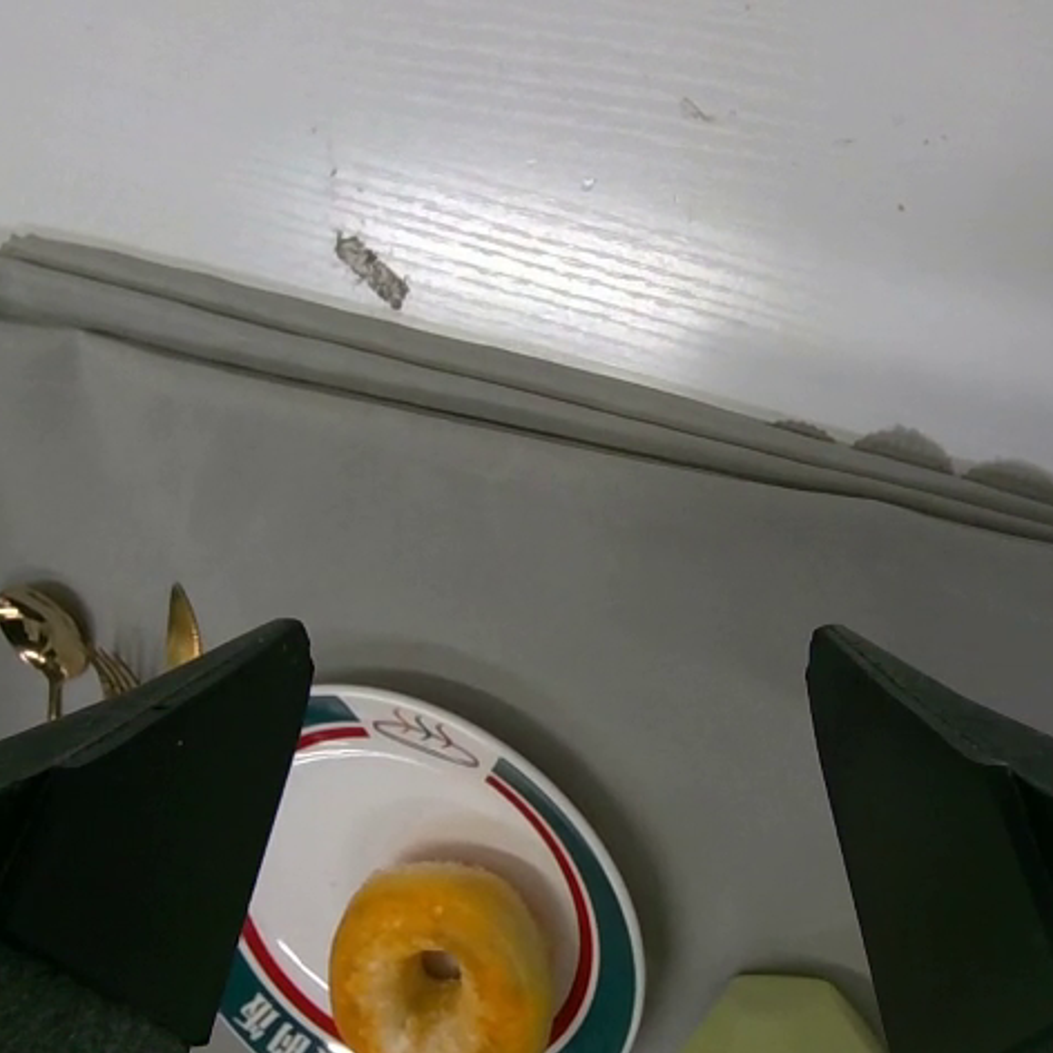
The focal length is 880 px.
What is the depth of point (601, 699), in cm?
29.8
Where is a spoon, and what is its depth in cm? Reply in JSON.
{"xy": [41, 630], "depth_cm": 34.8}
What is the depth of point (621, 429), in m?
0.268
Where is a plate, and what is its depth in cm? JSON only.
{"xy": [393, 781], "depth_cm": 32.8}
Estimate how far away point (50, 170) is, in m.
0.312
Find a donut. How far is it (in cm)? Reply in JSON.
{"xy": [442, 987], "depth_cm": 31.5}
